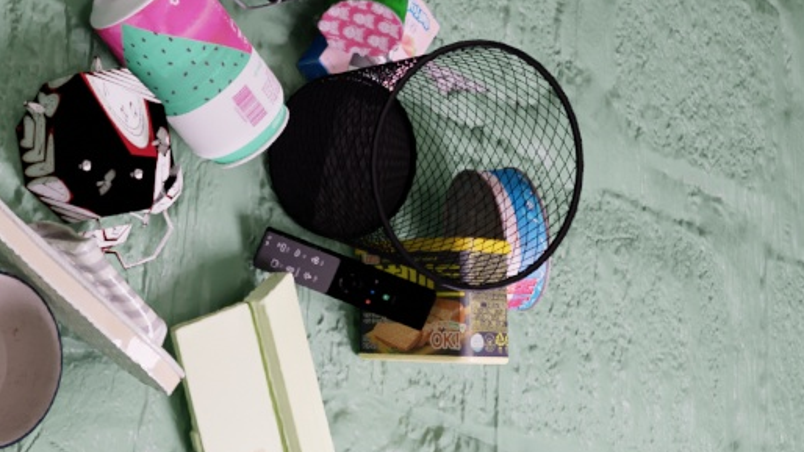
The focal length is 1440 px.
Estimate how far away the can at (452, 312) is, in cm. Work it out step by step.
Edges: (361, 314), (508, 313)
True size ≈ 12.6 cm
Size in the image = sqrt((508 - 361)^2 + (314 - 313)^2) = 147 px
Distance = focal length * true size / size in the image = 1440 * 12.6 / 147 = 123.4 cm
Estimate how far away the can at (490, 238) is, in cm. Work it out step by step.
Edges: (508, 167), (508, 307)
True size ≈ 12.6 cm
Size in the image = 307 - 167 = 140 px
Distance = focal length * true size / size in the image = 1440 * 12.6 / 140 = 129.6 cm
